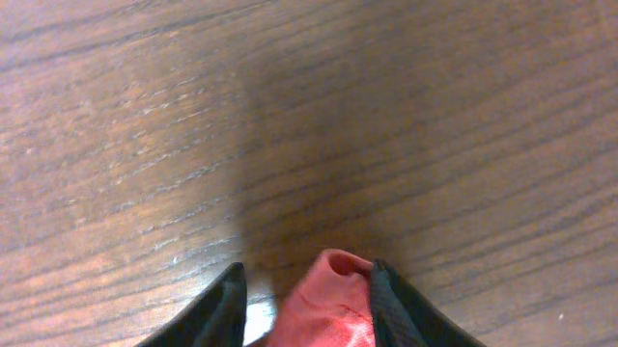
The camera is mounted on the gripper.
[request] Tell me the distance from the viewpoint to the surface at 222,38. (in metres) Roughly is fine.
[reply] 0.11 m
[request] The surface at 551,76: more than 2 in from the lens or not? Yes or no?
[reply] Yes
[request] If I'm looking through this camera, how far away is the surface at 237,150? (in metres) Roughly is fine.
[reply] 0.11 m
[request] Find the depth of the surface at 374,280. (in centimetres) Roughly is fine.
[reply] 8 cm
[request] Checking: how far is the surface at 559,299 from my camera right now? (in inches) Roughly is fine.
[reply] 4 in
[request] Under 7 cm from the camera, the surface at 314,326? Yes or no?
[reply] No
